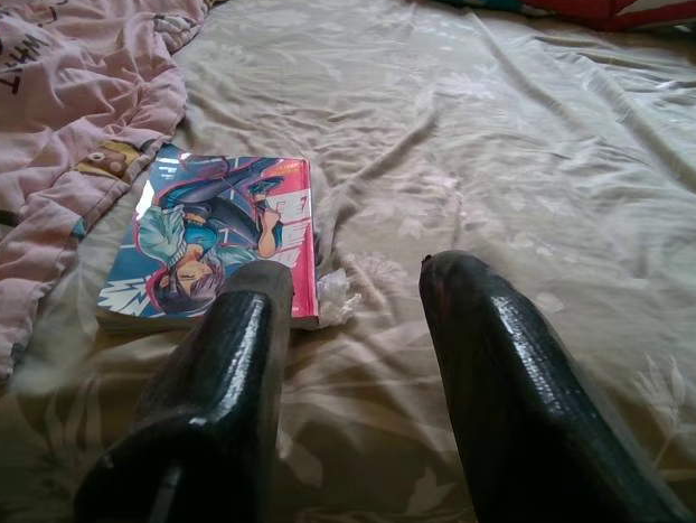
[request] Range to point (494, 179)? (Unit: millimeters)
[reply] 483 mm
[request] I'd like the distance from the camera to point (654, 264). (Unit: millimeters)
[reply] 399 mm
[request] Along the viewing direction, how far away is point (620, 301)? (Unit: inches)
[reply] 14 in
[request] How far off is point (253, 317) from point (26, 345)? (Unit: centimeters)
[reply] 29 cm
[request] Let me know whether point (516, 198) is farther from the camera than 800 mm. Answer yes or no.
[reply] No
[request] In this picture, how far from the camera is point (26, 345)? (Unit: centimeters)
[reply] 28 cm
